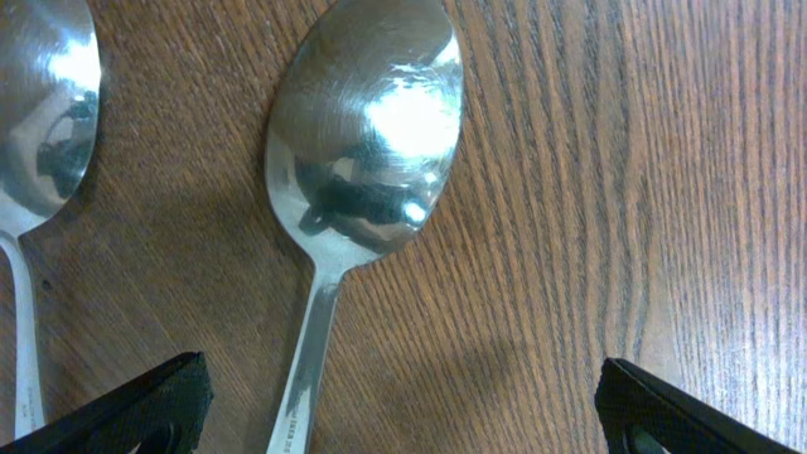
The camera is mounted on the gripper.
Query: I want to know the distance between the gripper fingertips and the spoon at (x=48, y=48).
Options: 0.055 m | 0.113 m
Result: 0.113 m
